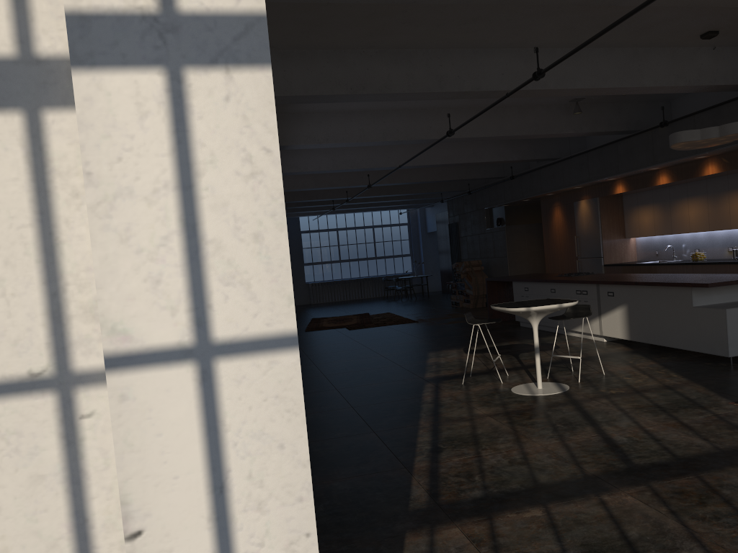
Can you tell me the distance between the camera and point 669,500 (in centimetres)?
377

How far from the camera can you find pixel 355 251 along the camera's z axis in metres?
26.6

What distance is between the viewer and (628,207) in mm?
13137

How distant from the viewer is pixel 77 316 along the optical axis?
56.6 inches

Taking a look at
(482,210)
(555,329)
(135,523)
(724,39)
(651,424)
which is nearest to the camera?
(135,523)

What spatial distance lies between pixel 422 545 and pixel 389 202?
20183 mm

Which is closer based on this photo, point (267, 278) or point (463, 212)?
point (267, 278)

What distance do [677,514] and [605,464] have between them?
909mm

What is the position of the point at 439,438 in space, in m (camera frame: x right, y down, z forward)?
(0.37, 1.26, 5.46)

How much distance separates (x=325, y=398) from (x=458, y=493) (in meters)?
3.54

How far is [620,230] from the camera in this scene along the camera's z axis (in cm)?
1331

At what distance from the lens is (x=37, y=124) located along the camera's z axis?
141 cm

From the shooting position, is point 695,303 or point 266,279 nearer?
point 266,279

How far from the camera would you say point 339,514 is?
157 inches

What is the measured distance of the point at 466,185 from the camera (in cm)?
1980

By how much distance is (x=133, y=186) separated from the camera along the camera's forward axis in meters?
1.33

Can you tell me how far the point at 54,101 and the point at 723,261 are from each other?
10754 millimetres

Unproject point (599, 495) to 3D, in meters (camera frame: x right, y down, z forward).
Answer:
(1.26, 1.26, 3.93)

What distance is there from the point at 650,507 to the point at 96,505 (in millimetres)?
3199

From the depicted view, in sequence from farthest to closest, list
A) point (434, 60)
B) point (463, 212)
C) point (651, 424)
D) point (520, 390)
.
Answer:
point (463, 212)
point (434, 60)
point (520, 390)
point (651, 424)

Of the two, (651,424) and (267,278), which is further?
(651,424)

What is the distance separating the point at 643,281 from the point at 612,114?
13.5 feet

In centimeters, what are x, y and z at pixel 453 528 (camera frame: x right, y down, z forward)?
(33, 136, 365)
